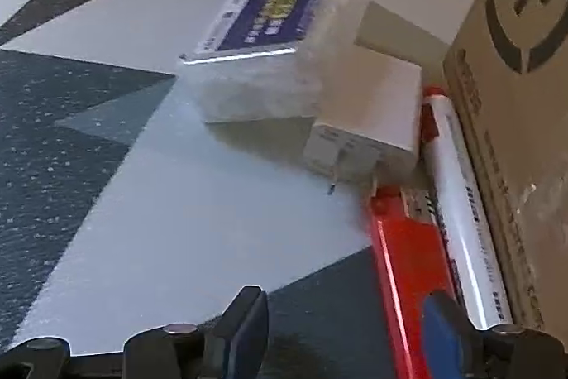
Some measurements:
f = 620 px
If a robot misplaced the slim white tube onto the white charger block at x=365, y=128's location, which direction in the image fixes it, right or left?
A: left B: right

B: right

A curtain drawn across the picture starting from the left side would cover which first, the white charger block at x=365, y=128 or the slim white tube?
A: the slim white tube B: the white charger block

B: the white charger block

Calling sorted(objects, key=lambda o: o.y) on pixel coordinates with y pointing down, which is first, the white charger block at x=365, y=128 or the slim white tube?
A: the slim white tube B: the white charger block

B: the white charger block

